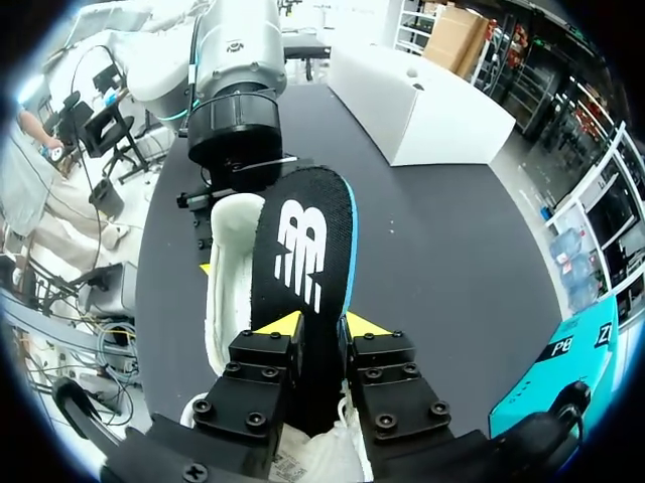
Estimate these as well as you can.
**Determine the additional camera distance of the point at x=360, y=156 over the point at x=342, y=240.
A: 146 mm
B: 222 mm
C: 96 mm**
B

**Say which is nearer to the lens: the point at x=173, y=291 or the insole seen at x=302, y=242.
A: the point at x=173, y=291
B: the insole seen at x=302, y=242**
B

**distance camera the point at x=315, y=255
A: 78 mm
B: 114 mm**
B

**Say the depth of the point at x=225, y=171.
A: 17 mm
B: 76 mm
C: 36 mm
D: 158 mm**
D

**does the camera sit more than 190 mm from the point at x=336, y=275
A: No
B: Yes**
A

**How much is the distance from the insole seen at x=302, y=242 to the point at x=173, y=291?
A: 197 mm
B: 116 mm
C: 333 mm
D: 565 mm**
A

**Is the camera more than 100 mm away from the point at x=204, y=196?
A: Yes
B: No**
A

